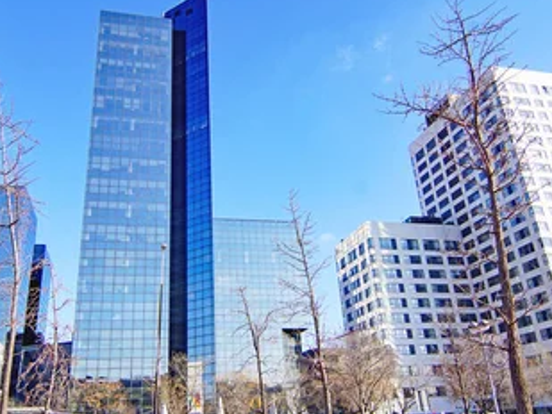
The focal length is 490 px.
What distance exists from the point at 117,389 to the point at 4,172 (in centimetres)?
6166

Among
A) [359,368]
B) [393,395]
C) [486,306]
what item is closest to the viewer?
[486,306]

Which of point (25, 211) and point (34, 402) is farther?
point (34, 402)

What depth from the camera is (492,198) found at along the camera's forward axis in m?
10.1

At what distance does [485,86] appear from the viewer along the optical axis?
1071 cm

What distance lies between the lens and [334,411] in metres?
75.3

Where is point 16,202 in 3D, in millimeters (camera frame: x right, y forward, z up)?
(-6454, 11795, 117)

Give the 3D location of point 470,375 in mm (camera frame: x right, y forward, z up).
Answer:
(17889, 46837, -15583)

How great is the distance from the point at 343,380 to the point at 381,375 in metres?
4.33

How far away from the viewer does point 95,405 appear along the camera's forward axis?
56.1 meters

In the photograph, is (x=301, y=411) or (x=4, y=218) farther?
(x=301, y=411)

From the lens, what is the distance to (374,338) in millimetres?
64903

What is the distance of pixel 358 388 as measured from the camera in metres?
54.0

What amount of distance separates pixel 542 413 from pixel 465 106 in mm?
88089

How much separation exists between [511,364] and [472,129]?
4963 millimetres

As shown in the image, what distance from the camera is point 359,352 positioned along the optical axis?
192 feet

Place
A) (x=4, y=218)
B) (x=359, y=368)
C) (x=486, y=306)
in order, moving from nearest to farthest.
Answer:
(x=486, y=306) → (x=4, y=218) → (x=359, y=368)

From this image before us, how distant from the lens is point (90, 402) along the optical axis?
5643 cm

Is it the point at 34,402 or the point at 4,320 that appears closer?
the point at 4,320

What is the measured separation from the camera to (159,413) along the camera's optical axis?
43.2 m

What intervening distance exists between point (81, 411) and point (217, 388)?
76.0 ft

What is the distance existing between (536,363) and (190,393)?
5173cm

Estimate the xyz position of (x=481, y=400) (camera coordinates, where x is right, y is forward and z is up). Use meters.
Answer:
(16.05, 39.93, -15.22)
